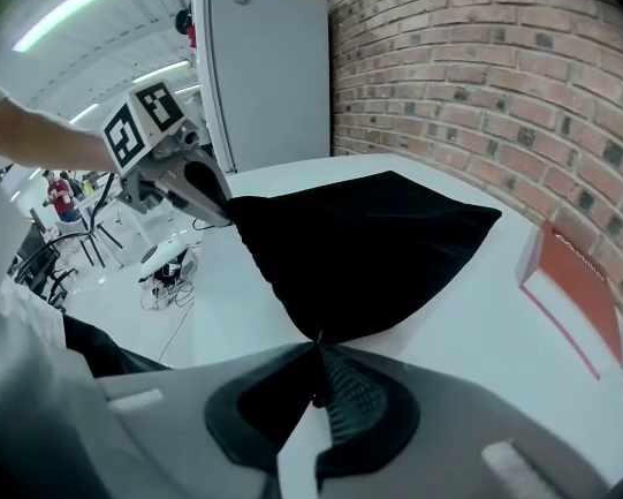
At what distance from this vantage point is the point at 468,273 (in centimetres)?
14.1

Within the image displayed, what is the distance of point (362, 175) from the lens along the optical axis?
0.363 metres

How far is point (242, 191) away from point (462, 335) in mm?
394

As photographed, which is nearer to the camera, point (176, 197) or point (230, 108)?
point (176, 197)

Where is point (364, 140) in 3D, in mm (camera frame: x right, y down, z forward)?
(229, -487, 683)

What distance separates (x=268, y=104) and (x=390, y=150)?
0.535 m

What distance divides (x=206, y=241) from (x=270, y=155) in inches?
27.03

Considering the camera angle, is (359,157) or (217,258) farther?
(359,157)

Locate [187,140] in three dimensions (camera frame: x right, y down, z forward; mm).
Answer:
(-157, -139, 175)

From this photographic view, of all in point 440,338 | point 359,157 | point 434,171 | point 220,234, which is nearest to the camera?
point 440,338

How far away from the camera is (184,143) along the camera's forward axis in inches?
6.90

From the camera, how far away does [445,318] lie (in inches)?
4.36

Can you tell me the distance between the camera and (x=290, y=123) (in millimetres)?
700

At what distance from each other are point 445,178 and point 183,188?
55.3cm

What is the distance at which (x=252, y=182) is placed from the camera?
37.5 centimetres

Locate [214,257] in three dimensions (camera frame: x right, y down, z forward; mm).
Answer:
(-112, 8, 188)

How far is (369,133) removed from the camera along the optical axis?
64.3 centimetres

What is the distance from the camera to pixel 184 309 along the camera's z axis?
0.928 meters

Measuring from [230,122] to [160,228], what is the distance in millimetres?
1918

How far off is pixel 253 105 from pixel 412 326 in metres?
0.871

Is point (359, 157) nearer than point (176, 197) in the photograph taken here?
No

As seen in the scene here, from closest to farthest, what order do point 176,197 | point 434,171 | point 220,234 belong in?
point 176,197 → point 220,234 → point 434,171

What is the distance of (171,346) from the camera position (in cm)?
74.9
